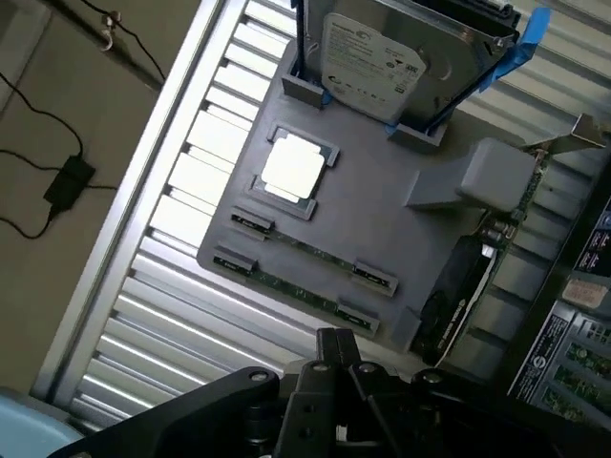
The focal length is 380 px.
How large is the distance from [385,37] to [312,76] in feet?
0.313

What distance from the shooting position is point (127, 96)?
1.188 m

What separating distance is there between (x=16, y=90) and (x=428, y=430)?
1553mm

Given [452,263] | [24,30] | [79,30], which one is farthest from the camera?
[24,30]

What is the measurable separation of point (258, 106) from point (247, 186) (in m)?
0.074

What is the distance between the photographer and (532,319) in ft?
1.000

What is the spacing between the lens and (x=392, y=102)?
26.1cm

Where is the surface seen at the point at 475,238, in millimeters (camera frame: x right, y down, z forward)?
(118, 3, 258)

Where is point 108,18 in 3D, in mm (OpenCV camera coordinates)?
(-265, -290, 501)

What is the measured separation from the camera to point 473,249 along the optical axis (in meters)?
0.252

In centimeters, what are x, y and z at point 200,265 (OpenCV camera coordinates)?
(-8.9, 2.8, 32.1)

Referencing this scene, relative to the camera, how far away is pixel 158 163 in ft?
1.064

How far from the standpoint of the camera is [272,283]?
0.995ft

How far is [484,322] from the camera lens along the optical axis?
325mm

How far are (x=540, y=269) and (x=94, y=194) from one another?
4.154 ft

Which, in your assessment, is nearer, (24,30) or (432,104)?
(432,104)

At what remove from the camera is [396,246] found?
1.028 feet

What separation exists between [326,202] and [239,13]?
178mm

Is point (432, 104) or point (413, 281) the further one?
point (413, 281)

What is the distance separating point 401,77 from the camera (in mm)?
222

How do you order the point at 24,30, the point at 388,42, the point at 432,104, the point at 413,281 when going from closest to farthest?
1. the point at 388,42
2. the point at 432,104
3. the point at 413,281
4. the point at 24,30

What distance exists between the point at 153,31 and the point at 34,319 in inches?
40.47

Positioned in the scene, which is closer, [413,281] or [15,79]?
[413,281]
